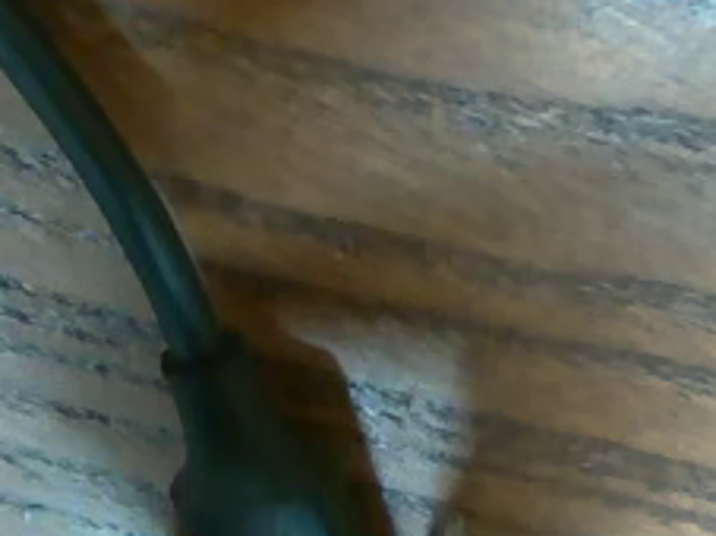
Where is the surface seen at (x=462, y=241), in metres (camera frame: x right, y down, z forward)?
(0.008, -0.002, 0.079)

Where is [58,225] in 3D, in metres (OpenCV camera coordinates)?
(-0.023, -0.003, 0.079)

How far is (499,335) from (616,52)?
24mm

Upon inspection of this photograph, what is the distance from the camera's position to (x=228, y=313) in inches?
3.22

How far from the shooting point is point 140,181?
0.075m

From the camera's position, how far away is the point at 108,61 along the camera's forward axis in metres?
0.072

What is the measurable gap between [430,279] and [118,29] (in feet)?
0.099

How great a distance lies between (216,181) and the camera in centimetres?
7.7

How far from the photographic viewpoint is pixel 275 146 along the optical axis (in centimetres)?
7.5

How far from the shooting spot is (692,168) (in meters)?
0.077

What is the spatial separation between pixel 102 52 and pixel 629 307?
0.147ft

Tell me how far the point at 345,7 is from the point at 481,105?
12 mm

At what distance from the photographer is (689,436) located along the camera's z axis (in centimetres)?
8.8

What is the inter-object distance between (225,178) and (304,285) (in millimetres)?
11

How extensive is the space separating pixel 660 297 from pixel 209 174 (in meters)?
0.037

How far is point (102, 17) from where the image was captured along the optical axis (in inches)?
2.79

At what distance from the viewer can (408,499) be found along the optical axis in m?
0.091

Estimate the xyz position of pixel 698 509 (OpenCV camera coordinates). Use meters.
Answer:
(0.030, 0.021, 0.092)
